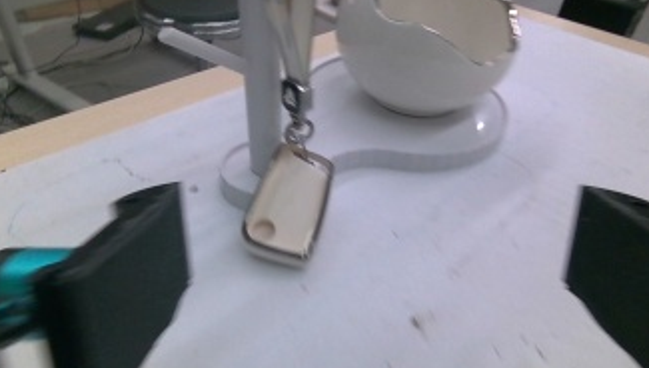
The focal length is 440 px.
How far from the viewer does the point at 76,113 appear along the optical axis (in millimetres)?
371

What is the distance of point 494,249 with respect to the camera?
9.83 inches

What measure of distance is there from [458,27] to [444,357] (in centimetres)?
26.6

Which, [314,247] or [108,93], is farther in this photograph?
[108,93]

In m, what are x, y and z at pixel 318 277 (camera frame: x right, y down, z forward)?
(-0.003, 0.049, 0.229)

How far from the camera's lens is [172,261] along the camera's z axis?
0.090 meters

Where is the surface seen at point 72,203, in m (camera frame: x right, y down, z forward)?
(-0.150, 0.011, 0.261)

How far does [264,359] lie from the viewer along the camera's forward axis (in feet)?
0.633

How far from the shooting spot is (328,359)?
0.194 metres

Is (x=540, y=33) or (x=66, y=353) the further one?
(x=540, y=33)

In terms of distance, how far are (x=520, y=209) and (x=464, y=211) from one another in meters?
0.038

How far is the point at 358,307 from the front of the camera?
21.5 centimetres

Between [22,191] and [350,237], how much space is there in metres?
0.202

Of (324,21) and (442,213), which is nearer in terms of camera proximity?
(442,213)

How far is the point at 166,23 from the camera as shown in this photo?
1034 millimetres

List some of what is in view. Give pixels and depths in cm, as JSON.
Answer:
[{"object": "tag", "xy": [290, 205], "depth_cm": 24.1}]

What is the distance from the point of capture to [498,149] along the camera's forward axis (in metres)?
0.330

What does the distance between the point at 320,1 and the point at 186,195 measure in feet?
8.154
